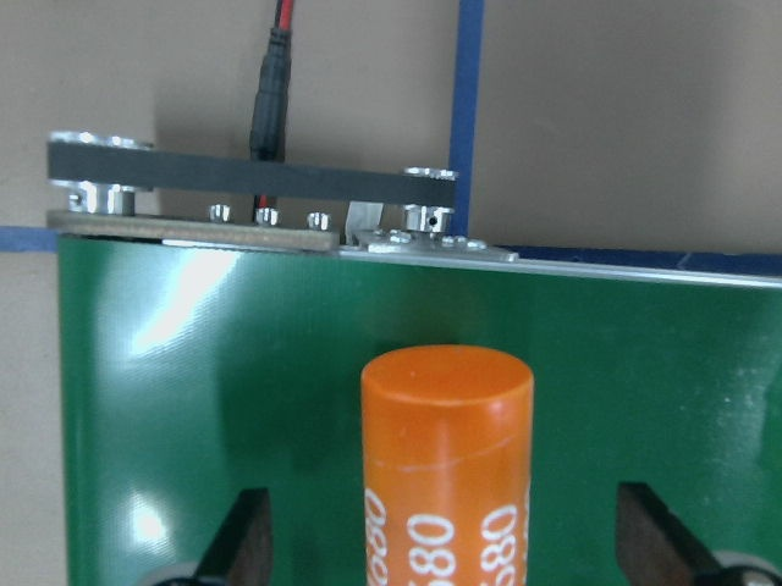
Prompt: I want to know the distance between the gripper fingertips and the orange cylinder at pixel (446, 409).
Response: 1.7 inches

